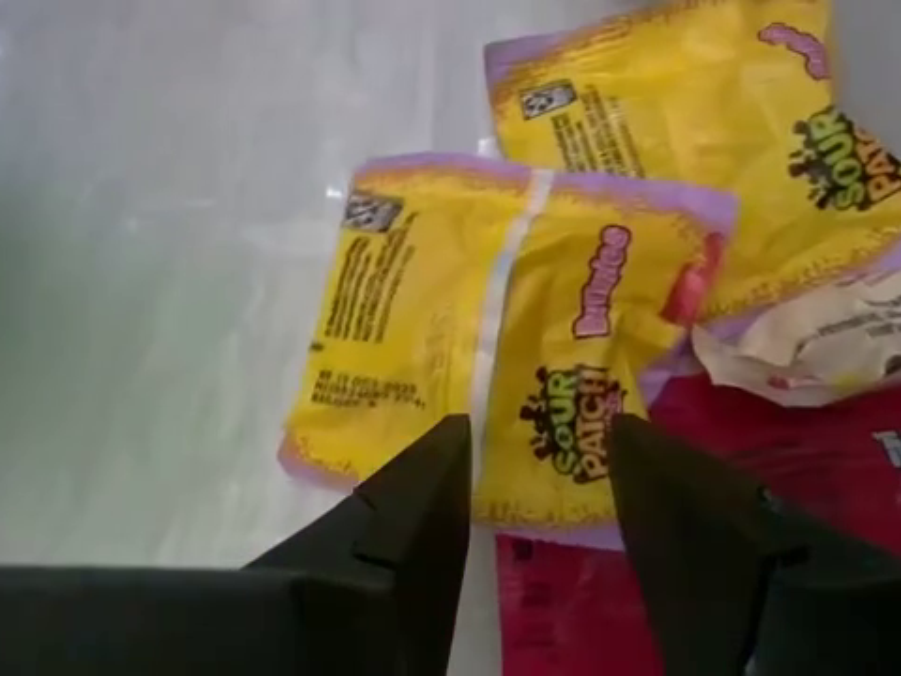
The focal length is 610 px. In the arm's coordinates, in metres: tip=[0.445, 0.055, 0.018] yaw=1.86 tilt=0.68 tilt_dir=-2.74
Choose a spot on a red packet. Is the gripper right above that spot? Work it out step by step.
Red packet: at (900, 472)
Spot straight below the gripper: (547, 454)
Gap right in the picture ≈ 0.063 m
Gap up in the picture ≈ -0.005 m
Picture right, in the arm's axes = (cos(yaw), sin(yaw)) = (cos(1.86), sin(1.86)) = (-0.285, 0.958)
Picture up, in the arm's axes = (-sin(yaw), cos(yaw)) = (-0.958, -0.285)
Move = gap right * picture right + gap up * picture up = 0.063 * (-0.285, 0.958) + (-0.005) * (-0.958, -0.285) = (-0.013, 0.062) m
Goal = tip + move = (0.445, 0.055) + (-0.013, 0.062) = (0.432, 0.117) m
Distance to move = sqrt((-0.013)^2 + 0.062^2) = 0.063 m
Lined up (within 0.02 m)? 0.063 >= 0.02, so no
